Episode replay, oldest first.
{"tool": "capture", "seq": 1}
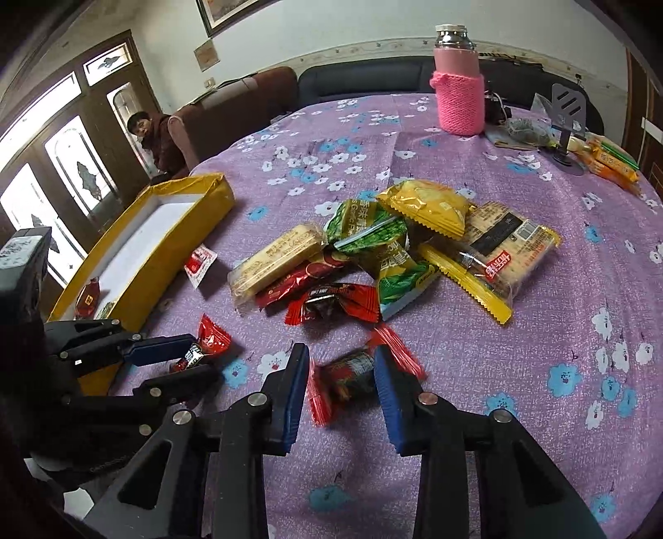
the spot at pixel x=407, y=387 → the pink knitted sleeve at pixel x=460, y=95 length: 14.9 inches
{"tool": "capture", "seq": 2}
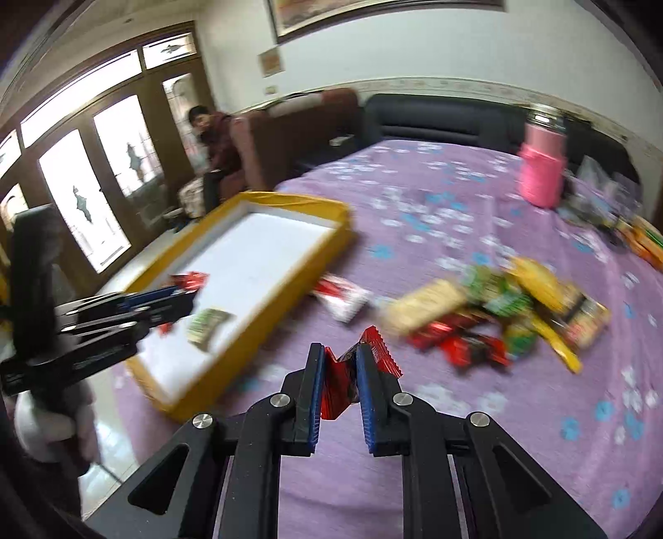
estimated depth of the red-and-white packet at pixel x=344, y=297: 9.6 inches
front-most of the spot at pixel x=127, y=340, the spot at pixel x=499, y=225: the spot at pixel x=127, y=340
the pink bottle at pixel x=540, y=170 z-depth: 11.4 inches
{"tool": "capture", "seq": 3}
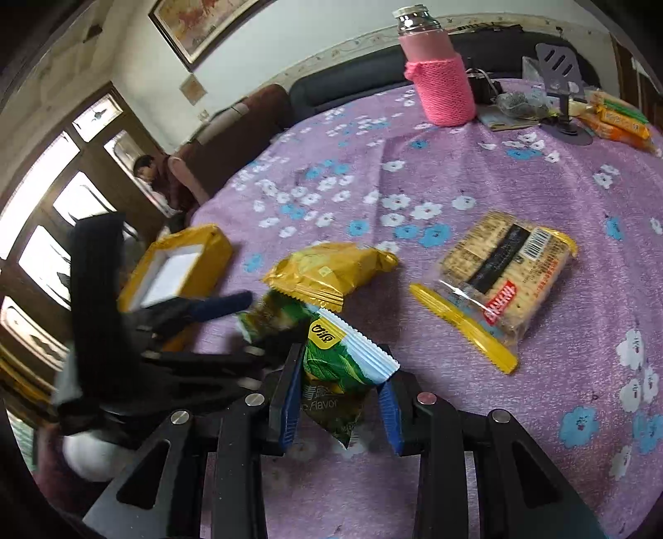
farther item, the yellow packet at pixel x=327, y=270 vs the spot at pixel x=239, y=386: the yellow packet at pixel x=327, y=270
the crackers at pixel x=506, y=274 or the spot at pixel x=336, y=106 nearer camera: the crackers at pixel x=506, y=274
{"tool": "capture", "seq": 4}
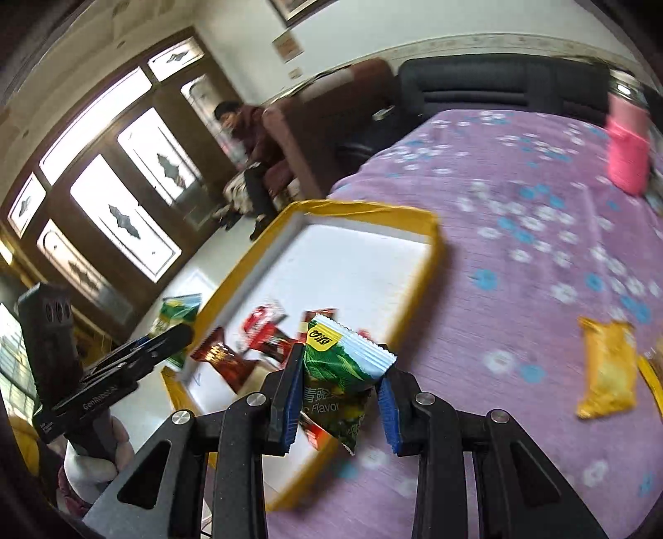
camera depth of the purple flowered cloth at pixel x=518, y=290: 7.6 inches
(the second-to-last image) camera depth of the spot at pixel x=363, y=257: 6.1 inches
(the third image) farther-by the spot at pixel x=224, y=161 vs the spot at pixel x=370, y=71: 9.2 inches
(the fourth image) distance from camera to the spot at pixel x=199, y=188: 98.5 inches
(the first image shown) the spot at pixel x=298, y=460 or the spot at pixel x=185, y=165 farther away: the spot at pixel x=185, y=165
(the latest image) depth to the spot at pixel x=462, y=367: 7.1 inches
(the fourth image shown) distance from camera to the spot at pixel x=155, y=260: 92.1 inches
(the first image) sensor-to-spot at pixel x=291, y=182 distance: 11.7 inches
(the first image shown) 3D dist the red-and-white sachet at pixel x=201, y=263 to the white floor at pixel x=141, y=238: 8.4 inches
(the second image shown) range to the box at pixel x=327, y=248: 11.3 inches
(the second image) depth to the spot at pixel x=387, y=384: 3.4 inches
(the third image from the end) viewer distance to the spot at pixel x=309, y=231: 14.2 inches
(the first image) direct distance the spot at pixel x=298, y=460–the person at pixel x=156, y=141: 77.7 inches
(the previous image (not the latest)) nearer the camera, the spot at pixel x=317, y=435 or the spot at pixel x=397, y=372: the spot at pixel x=397, y=372
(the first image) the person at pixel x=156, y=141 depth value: 47.6 inches
